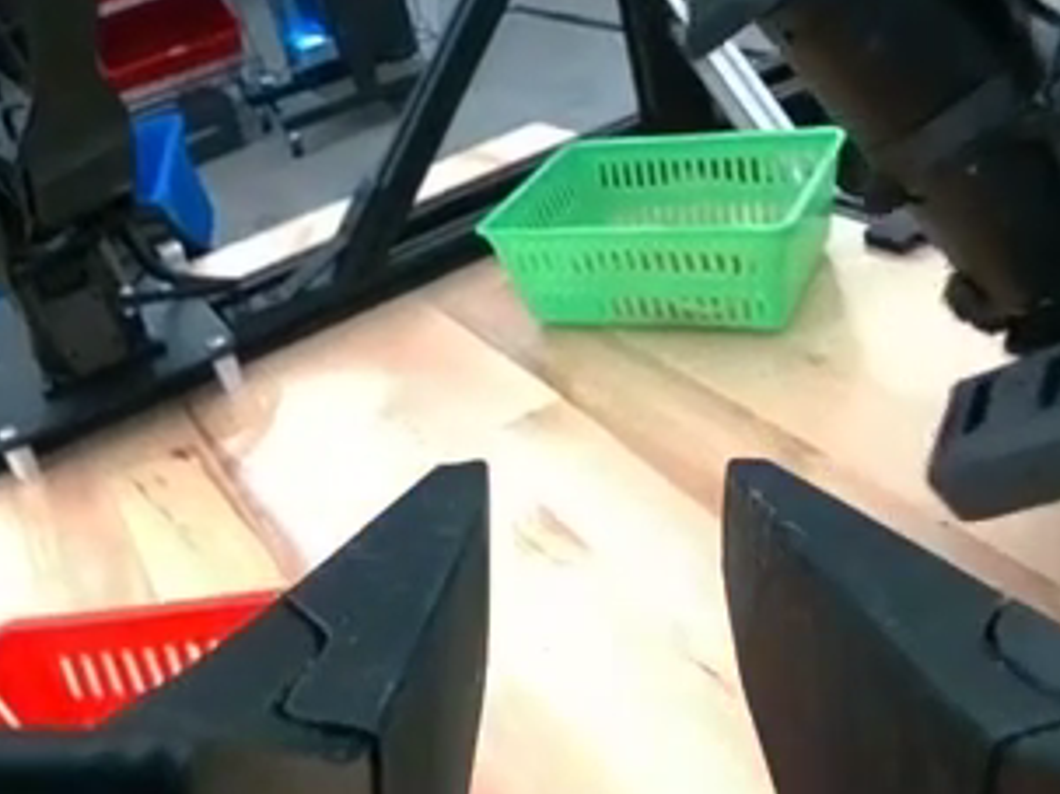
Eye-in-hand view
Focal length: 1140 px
**If I push the red basket @ column 61, row 673 from its left side, will it move toward the centre or away from the centre of the photo?**
Toward the centre

**To centre the red basket @ column 61, row 673 in view, should the wrist camera pan left or right?**
Left

